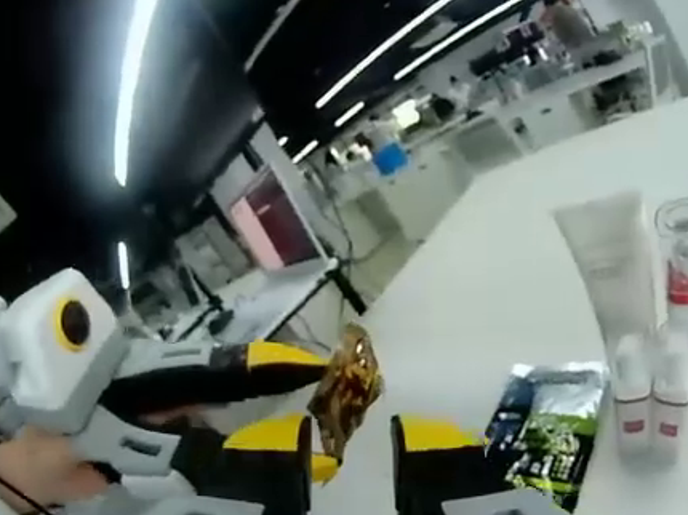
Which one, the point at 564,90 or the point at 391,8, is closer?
the point at 564,90

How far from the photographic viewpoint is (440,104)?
456.7 cm

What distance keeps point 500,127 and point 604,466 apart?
192.6 centimetres

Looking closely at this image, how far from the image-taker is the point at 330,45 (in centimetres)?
384.1

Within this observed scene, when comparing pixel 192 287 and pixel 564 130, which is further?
pixel 564 130

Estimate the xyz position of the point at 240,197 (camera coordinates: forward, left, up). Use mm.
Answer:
(817, 259, 151)

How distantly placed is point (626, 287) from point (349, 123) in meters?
5.303

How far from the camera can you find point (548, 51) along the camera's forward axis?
3.106 m

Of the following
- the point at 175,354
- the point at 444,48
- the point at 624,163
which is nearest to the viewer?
the point at 175,354

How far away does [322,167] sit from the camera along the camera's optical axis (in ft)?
16.964

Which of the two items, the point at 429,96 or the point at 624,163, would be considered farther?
the point at 429,96

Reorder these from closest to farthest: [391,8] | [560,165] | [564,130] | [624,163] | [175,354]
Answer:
[175,354]
[624,163]
[560,165]
[564,130]
[391,8]

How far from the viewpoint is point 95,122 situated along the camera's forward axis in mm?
2092

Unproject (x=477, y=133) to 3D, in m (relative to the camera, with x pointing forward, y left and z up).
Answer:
(1.852, -0.805, 0.759)

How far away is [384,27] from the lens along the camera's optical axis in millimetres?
3800

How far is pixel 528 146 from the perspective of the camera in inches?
81.34

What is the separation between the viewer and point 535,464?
0.209 metres

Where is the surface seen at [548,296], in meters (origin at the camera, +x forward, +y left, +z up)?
(0.391, -0.271, -0.051)

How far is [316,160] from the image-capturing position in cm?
520.7

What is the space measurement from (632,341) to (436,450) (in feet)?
0.474

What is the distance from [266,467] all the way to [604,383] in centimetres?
30.4

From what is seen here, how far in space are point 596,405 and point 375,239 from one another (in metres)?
3.649

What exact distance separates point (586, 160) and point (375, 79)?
4.751 metres
